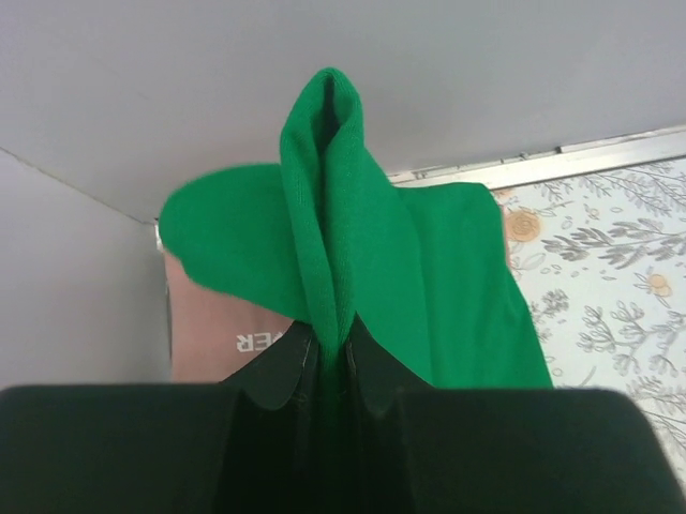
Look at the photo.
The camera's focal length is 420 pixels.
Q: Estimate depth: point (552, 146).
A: Approx. 36.1 cm
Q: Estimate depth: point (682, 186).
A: Approx. 32.4 cm
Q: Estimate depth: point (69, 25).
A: Approx. 18.3 cm
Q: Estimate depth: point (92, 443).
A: Approx. 3.0 cm
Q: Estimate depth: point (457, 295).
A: Approx. 28.6 cm
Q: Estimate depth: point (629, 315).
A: Approx. 30.8 cm
